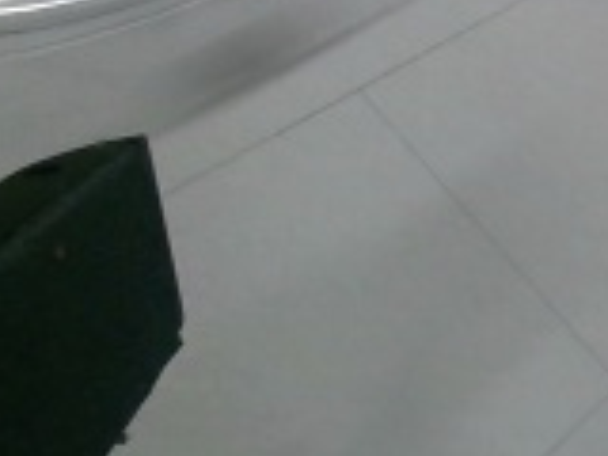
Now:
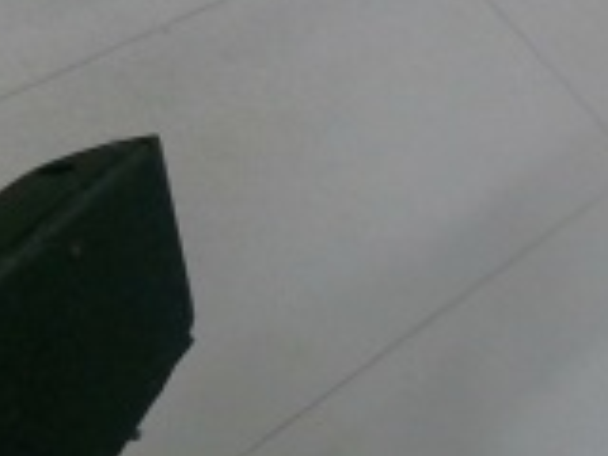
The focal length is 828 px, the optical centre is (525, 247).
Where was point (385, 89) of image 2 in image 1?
[332, 307]
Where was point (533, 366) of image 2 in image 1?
out of view
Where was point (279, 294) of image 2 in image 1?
out of view
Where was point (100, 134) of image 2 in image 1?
out of view
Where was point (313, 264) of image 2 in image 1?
out of view
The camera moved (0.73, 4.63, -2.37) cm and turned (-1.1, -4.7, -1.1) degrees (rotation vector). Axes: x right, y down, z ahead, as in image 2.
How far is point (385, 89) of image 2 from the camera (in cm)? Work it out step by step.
In image 1: (332, 307)
Lens distortion: small
Without the rotation = (332, 307) rotated by (1.1, 4.7, 1.1) degrees = (402, 287)
Parallax in y = 287 − 89 = 198 px
Pixels from centre = 287 − 247 = 40 px
Depth = (focal length × move down − pixels from centre × move ahead) / parallax = (828 × 4.63 − 40 × (-2.37)) / 198 = (3833.64 − (-94.8)) / 198 = 3928.44 / 198 = 19.8 cm
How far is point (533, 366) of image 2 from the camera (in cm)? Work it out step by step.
In image 1: out of view, so can't triangulate
Estimated depth ≈ 17.8 cm
